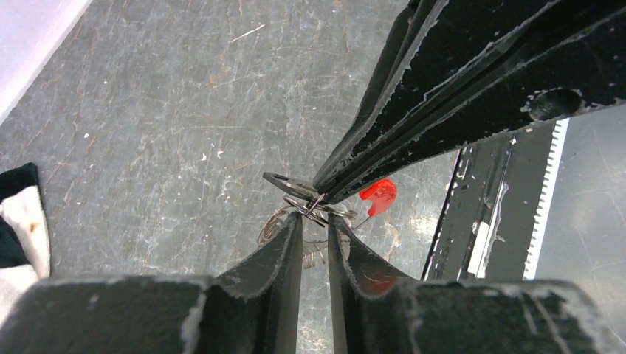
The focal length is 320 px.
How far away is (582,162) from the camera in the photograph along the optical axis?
43.9cm

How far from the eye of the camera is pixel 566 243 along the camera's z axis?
410 millimetres

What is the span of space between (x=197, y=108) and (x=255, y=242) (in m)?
0.235

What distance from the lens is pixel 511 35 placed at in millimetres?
65

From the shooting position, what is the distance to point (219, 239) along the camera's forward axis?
0.442 metres

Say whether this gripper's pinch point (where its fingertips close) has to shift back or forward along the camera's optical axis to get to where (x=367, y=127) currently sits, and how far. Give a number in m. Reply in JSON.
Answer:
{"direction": "back", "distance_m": 0.054}

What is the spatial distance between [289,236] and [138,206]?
43.6 centimetres

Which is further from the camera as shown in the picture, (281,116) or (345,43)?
(345,43)

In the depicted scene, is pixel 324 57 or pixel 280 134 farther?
pixel 324 57

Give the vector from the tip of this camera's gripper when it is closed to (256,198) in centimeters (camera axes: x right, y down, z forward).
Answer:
(-8.6, 1.1, 30.6)

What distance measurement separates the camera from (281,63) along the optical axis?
20.44 inches

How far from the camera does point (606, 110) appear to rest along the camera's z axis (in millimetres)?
459

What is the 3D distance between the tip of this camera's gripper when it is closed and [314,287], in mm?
294

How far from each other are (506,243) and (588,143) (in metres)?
0.194

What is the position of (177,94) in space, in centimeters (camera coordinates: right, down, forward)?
(-22.8, -13.5, 51.4)

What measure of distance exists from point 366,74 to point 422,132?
0.446 m

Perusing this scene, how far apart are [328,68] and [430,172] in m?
0.227

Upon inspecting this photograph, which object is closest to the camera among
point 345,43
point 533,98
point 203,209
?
point 533,98

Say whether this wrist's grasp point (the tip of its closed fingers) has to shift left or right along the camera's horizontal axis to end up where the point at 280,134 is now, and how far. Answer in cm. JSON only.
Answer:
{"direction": "left", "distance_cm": 5.5}

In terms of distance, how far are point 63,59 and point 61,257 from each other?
34.3 centimetres

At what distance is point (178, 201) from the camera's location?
46.1 cm

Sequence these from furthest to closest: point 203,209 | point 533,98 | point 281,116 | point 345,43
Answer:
point 345,43, point 281,116, point 203,209, point 533,98

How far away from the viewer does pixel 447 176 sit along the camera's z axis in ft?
1.470

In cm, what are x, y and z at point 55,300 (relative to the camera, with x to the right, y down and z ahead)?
(-2.7, 1.2, 3.2)

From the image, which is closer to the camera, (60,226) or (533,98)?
(533,98)

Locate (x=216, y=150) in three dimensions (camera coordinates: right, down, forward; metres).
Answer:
(-0.153, -0.041, 0.481)

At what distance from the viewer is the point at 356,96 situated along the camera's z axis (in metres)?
0.494
